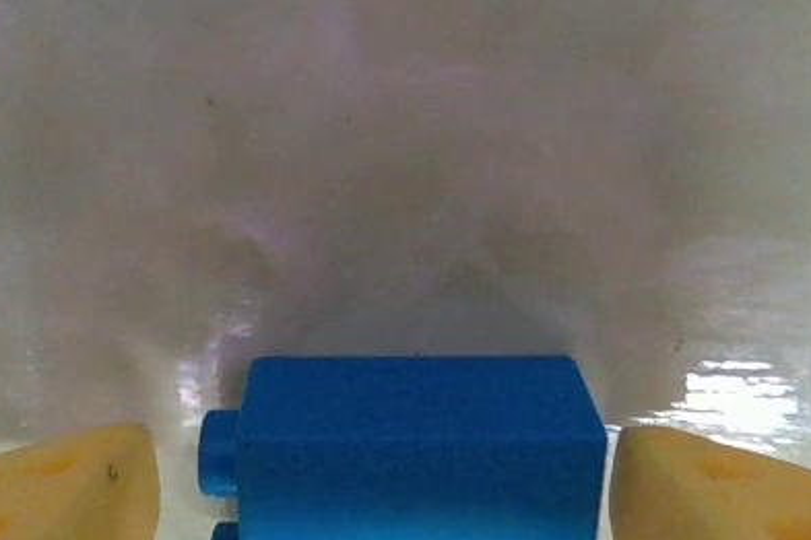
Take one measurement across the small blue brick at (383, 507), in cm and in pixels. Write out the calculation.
Actual size ≈ 3.8 cm
Edge pixels: (238, 507), (599, 507)
Size in the image = 599 - 238 = 361 px
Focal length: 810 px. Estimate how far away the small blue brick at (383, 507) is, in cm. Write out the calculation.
Distance from the camera = focal length * actual size / size in the image = 810 * 3.8 / 361 = 8.5 cm
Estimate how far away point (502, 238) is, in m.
0.092
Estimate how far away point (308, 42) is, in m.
0.084
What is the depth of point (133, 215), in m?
0.090
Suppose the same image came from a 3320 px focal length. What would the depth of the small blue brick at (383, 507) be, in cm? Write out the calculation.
Distance from the camera = focal length * actual size / size in the image = 3320 * 3.8 / 361 = 34.9 cm
